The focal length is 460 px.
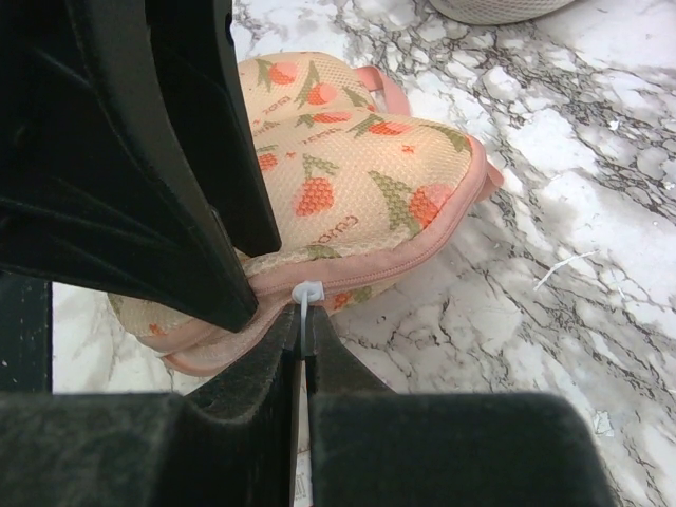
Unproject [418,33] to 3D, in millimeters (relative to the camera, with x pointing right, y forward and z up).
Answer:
(69, 397, 190)

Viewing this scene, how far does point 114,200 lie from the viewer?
115 millimetres

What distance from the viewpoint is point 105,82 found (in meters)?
0.083

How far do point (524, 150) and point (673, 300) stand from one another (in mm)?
124

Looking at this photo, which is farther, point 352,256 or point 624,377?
point 624,377

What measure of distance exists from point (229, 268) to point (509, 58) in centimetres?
31.7

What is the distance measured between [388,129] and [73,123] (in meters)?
0.133

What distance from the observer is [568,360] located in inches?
8.87

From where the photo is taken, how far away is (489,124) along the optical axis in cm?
32.1

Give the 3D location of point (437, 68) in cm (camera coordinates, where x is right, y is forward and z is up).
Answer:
(7.9, 36.6, 14.7)

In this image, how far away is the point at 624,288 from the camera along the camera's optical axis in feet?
0.783

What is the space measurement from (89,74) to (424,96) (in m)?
0.304

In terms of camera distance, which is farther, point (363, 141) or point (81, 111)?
point (363, 141)

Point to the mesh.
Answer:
(327, 190)

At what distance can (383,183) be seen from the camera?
17.3cm

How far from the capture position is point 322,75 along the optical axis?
0.821ft

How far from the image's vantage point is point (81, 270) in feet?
0.414

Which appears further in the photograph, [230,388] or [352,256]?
[352,256]
